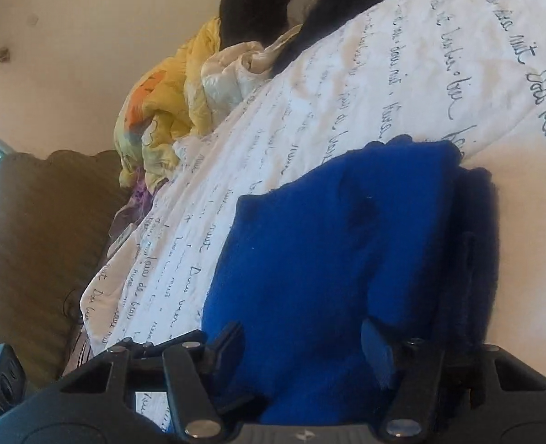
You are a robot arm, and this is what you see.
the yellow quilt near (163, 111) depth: 93.6 cm.
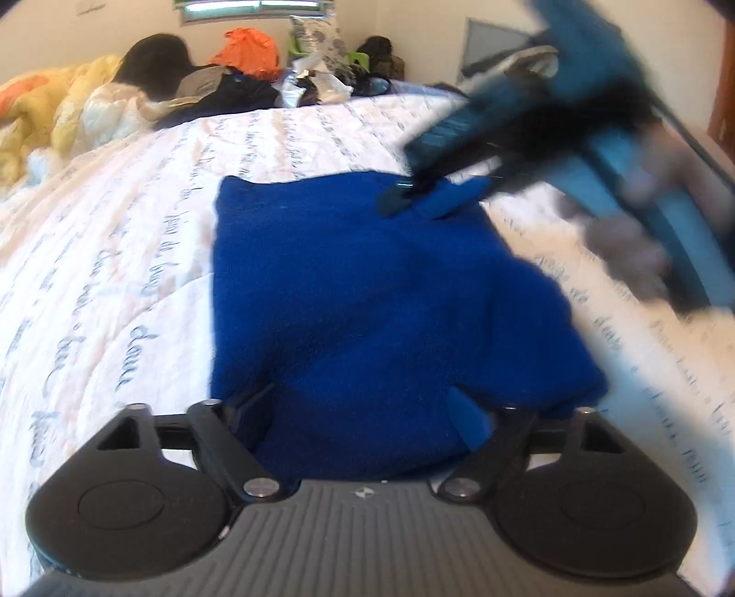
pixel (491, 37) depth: 160.9 cm.
